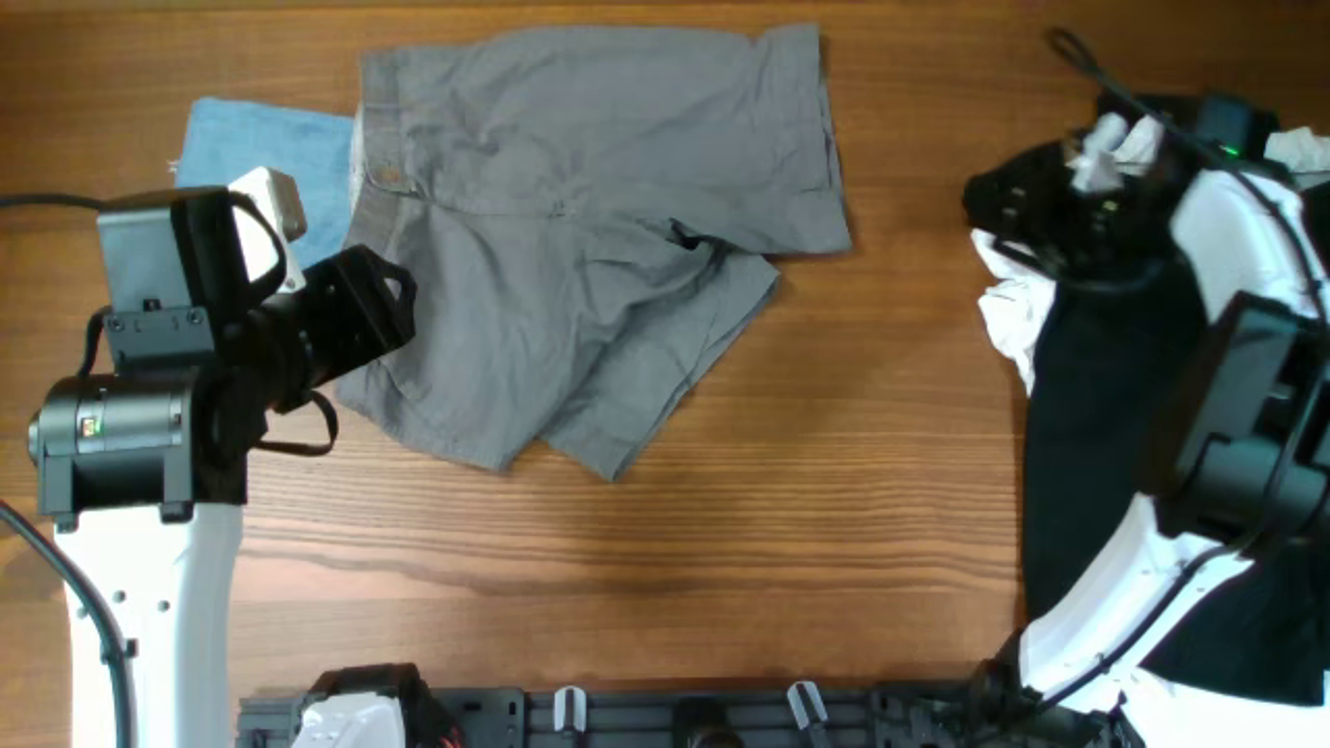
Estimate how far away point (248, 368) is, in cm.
45.6
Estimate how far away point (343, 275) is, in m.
0.559
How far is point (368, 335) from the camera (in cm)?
56.9
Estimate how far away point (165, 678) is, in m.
0.391
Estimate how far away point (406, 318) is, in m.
0.603
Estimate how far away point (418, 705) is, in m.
0.700
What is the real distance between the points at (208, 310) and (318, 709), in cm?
33.6
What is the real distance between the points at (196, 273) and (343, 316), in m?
0.117
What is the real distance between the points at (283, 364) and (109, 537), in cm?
14.2
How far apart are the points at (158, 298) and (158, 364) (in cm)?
3.3
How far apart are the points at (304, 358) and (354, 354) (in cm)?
4.2
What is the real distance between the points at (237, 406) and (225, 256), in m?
0.084
